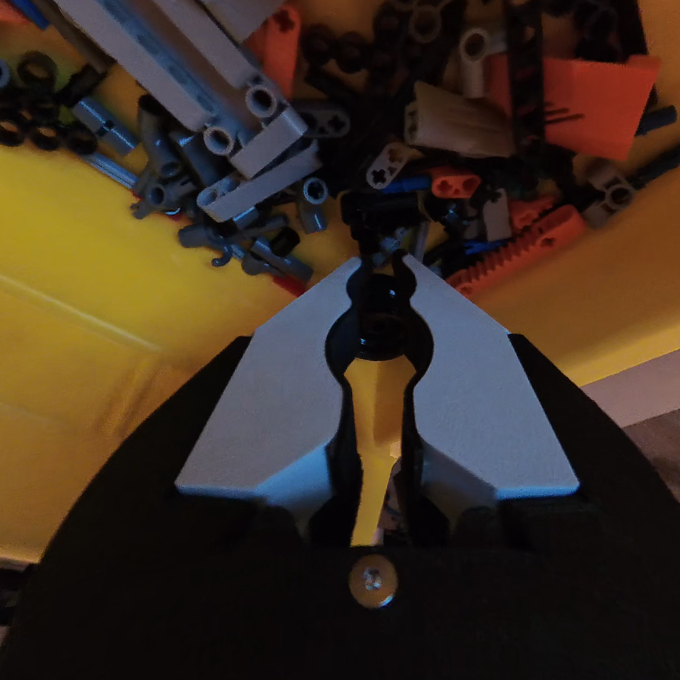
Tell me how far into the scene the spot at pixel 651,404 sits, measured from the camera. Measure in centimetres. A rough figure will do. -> 21 cm.
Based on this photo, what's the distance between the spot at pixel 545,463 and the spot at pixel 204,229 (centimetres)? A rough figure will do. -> 12 cm.
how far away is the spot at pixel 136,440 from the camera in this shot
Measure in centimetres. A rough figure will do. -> 8 cm.
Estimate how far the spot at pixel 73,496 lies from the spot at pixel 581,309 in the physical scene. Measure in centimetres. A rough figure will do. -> 14 cm.
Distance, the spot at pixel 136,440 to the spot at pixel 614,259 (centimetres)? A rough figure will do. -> 13 cm.
